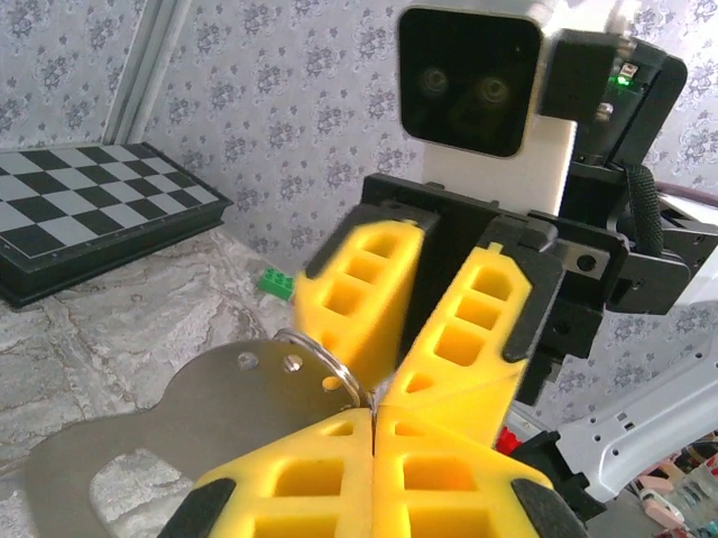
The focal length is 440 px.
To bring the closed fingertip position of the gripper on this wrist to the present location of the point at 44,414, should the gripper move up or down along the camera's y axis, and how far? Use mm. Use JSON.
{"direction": "down", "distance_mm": 79}

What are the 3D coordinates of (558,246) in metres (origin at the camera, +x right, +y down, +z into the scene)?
(0.066, -0.008, 0.149)

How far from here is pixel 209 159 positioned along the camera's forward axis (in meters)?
0.764

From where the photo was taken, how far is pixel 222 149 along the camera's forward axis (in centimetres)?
75.2

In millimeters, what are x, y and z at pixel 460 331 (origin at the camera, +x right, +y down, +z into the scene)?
(24, 15, 109)

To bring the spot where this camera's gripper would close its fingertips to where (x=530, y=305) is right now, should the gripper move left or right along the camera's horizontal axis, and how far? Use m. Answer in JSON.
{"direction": "right", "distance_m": 0.041}

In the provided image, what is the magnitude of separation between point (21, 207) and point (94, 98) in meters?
0.327

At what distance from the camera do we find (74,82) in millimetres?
637

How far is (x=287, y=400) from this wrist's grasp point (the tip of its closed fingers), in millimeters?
22

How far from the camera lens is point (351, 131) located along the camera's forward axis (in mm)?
694

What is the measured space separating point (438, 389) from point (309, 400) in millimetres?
30

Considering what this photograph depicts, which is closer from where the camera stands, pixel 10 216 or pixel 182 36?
pixel 10 216

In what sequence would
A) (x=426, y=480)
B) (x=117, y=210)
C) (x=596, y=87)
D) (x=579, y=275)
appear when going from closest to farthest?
1. (x=426, y=480)
2. (x=596, y=87)
3. (x=579, y=275)
4. (x=117, y=210)

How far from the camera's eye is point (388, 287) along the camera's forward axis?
121mm

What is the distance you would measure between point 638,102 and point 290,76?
0.595 meters

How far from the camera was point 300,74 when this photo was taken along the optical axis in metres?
0.683

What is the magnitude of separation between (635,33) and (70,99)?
2.617 ft

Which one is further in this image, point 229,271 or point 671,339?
point 671,339

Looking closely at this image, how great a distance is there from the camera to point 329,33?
65.4 cm

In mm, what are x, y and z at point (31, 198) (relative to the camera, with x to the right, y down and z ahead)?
(-356, -76, 465)

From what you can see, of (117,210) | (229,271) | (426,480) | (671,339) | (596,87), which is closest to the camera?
(426,480)

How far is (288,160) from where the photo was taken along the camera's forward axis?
733 mm

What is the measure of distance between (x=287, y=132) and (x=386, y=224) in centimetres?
63.0

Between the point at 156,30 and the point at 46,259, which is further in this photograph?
the point at 156,30

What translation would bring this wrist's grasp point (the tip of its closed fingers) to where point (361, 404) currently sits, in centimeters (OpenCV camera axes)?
(-0.2, -0.5, 0.7)

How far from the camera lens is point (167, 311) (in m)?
0.504

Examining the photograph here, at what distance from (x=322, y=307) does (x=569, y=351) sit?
93 mm
